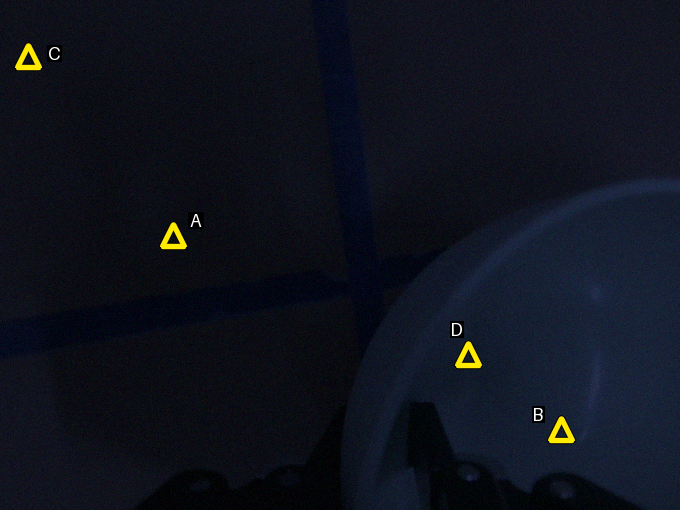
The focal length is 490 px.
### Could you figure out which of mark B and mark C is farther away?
Mark B is deeper.

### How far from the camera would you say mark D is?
It's roughly 5.8 inches from the lens.

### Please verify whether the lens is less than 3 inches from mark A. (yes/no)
No.

